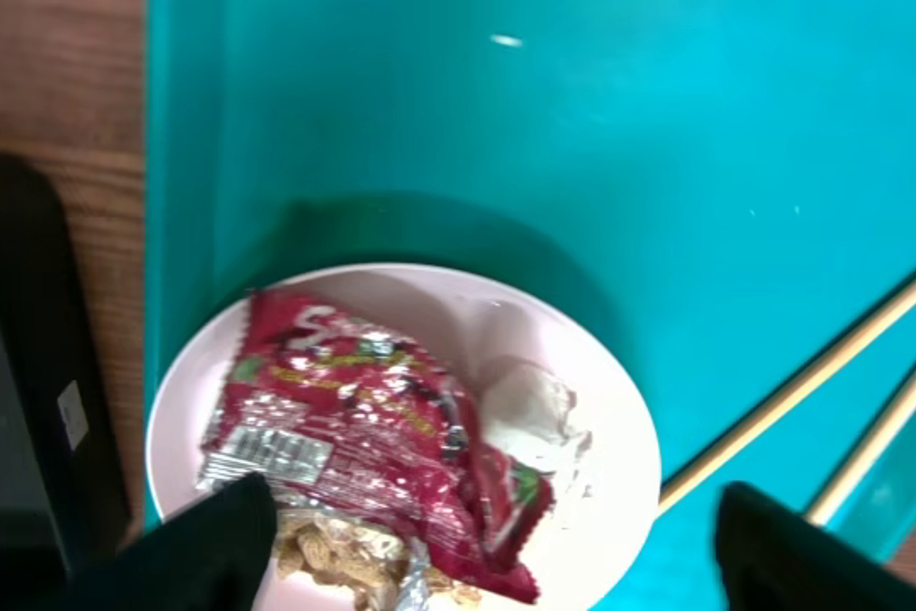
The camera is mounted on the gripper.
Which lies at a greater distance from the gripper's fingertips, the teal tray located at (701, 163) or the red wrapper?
the teal tray

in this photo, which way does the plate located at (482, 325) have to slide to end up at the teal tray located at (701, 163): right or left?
right

